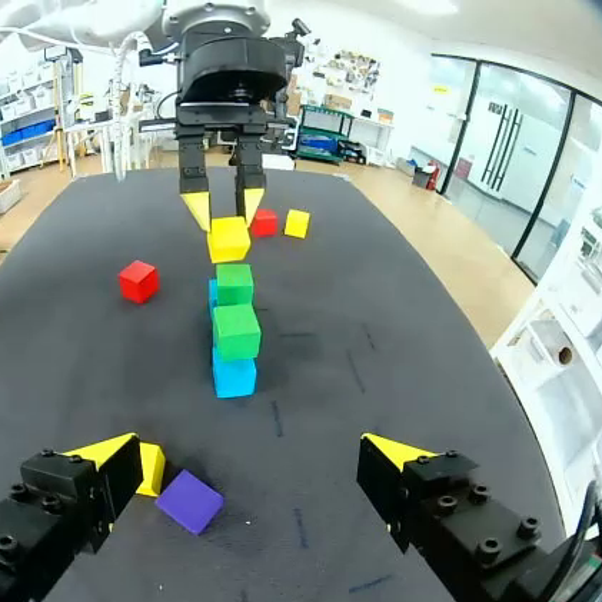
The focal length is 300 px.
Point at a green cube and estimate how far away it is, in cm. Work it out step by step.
Pixel: (238, 332)
Endpoints: (237, 305), (237, 359)
Size in pixels = 359 - 305 = 54 px
Real size: about 4.0 cm
Distance = focal length * real size / size in pixels = 300 * 4.0 / 54 = 22.2 cm
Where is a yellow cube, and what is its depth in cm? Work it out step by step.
Pixel: (228, 239)
Endpoints: (207, 241), (250, 237)
Size in pixels = sqrt((250 - 207)^2 + (241 - 237)^2) = 43 px
Real size: about 3.6 cm
Distance = focal length * real size / size in pixels = 300 * 3.6 / 43 = 25.1 cm
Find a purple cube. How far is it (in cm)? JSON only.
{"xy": [189, 501], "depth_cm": 15.4}
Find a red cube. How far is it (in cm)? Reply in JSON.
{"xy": [139, 279], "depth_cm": 28.3}
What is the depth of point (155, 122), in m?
0.186
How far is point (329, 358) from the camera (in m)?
0.281
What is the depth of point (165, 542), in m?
0.157
